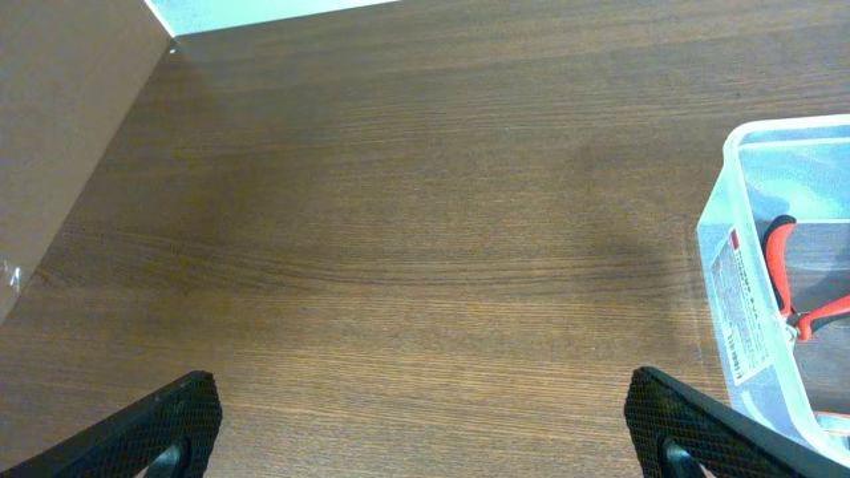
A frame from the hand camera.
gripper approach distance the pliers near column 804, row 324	15.2cm
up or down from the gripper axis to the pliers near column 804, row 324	Down
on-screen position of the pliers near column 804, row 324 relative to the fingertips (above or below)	Above
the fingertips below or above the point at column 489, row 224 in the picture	Below
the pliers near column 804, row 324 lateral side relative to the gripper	Right
